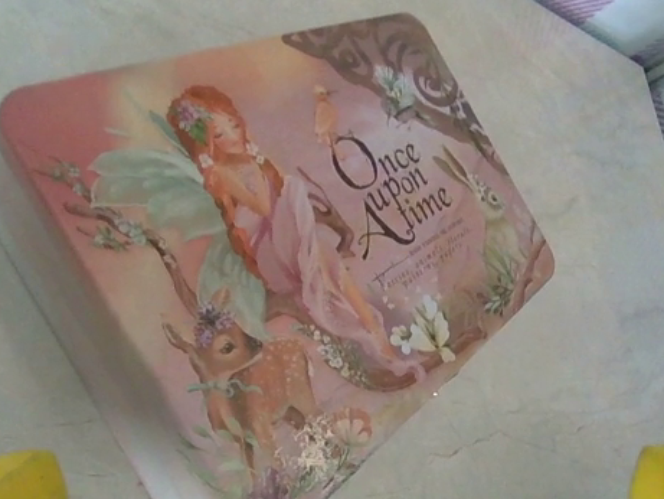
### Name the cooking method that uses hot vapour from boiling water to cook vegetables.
Steaming

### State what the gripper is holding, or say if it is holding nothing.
Nothing

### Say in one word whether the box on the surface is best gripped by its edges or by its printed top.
Edges

### How far is the spot at (185,208) from me, looking through this camera, in centimetres? Answer in JSON.
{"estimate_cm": 20.9}

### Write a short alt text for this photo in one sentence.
A pink "Once upon a time" box decorated with a red-haired fairy, a fawn and flowers sits on a pale surface.

### The spot at (481,227) or the pink illustrated tin seen at (278,234): which one is nearer the camera? Answer in JSON.
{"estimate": "pink illustrated tin seen at (278,234)"}

### quick q: the spot at (159,364) under 10 centimetres from the cam? Answer in JSON.
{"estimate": false}

### how far away is the spot at (128,417) from the camera in this shot
Report lengths in centimetres. Answer in JSON.
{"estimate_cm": 22.3}

